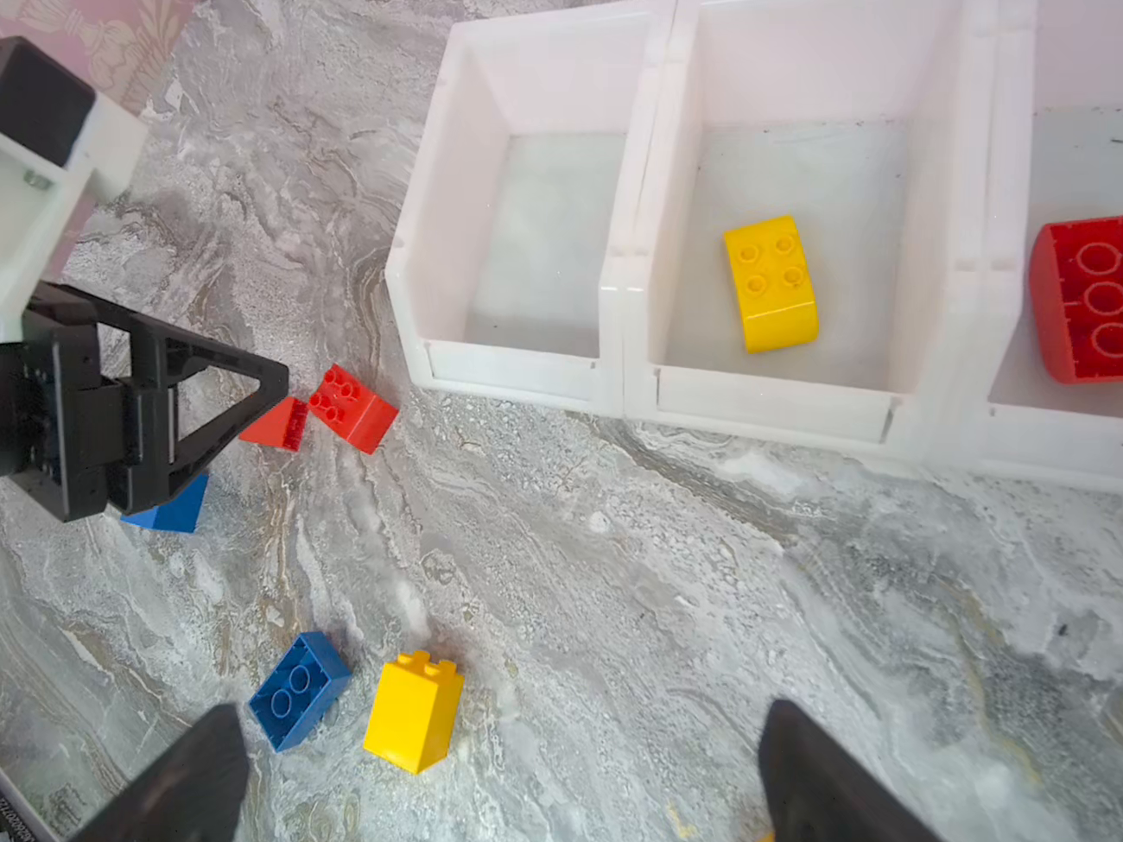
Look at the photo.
Question: Range to the yellow lego seen at (420,687) (centimetres)? Return JSON.
Answer: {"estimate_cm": 28}

Question: Which is closer to where the photo was taken from, the red slope-topped plastic brick seen at (1094,274) or the blue lego seen at (311,677)? Return JSON.
Answer: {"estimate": "red slope-topped plastic brick"}

Question: gripper aperture needed for the yellow lego seen at (420,687) (centimetres)? Return JSON.
Answer: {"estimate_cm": 4}

